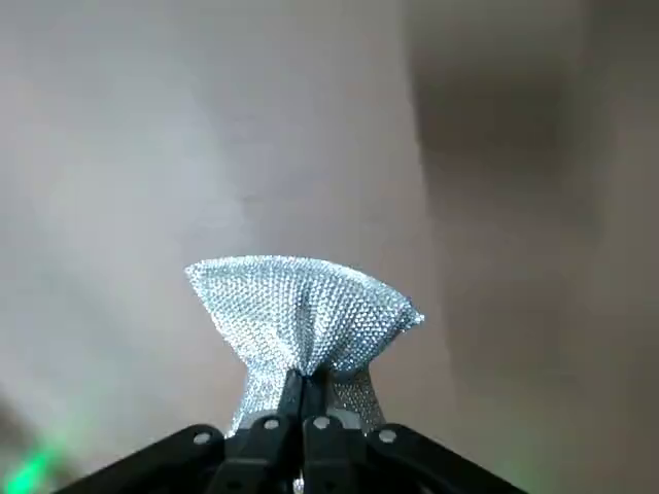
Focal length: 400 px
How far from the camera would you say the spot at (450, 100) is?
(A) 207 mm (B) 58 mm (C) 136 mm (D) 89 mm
(A) 207 mm
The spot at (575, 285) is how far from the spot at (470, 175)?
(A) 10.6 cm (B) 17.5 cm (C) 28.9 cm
(A) 10.6 cm
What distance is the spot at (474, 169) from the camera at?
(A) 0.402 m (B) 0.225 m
(B) 0.225 m
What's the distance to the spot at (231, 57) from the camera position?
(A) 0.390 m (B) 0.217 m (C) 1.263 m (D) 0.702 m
(B) 0.217 m
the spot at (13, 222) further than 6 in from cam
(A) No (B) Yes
(B) Yes
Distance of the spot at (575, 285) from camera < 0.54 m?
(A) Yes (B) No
(A) Yes
